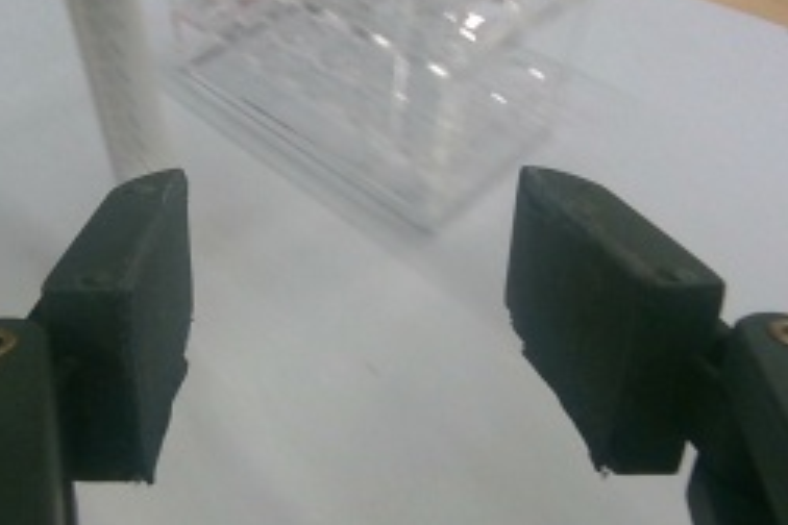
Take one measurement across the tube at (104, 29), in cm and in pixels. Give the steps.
Physical size ≈ 1.6 cm
Endpoints: (75, 36), (142, 20)
Size in the image = √((142 − 75)² + (36 − 20)²) = 69 px
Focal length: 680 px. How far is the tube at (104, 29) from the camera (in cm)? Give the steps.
Depth = focal length × physical size ÷ size in the image = 680 × 1.6 ÷ 69 = 15.8 cm
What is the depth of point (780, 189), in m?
0.26
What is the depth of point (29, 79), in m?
0.33
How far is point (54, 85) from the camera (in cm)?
32.1
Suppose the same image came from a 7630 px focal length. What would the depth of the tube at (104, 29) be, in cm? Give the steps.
Depth = focal length × physical size ÷ size in the image = 7630 × 1.6 ÷ 69 = 176.9 cm
